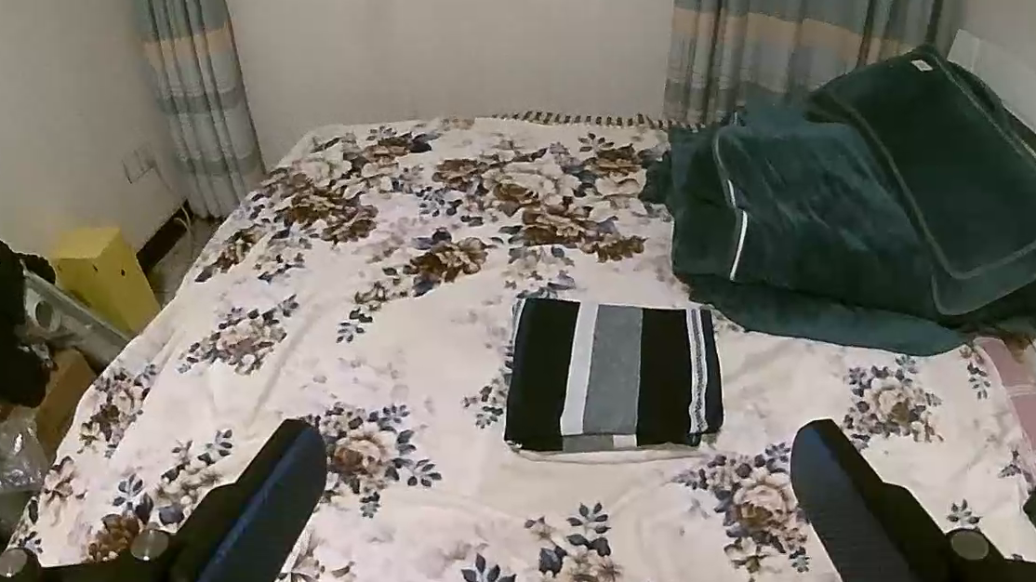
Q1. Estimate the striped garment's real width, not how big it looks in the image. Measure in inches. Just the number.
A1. 10.2

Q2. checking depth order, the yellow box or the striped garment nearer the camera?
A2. striped garment

